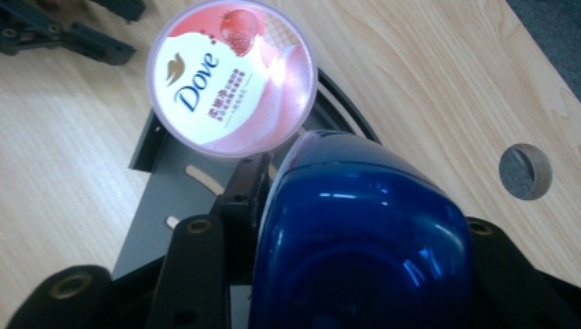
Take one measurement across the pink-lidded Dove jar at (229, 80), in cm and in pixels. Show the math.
Actual size ≈ 9.5 cm
Edge pixels: (148, 80), (317, 80)
Size in the image = 317 − 148 = 169 px
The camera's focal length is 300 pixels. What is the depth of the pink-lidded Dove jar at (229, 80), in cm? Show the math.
Distance from the camera = focal length × actual size / size in the image = 300 × 9.5 / 169 = 16.9 cm
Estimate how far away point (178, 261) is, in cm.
6.3
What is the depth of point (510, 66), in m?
0.266
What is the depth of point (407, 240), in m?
0.064
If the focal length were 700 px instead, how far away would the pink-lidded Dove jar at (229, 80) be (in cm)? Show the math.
Distance from the camera = focal length × actual size / size in the image = 700 × 9.5 / 169 = 39.3 cm
